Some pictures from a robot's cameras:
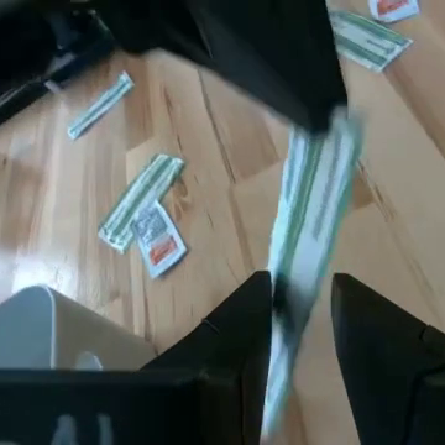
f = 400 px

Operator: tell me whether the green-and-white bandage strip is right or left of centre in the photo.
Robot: Left
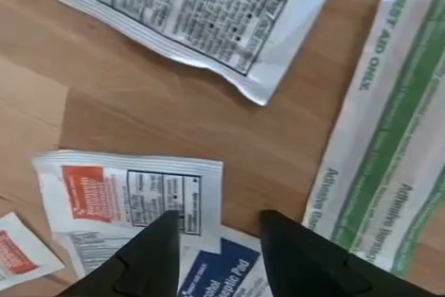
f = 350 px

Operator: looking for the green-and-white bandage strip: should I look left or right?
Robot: Right
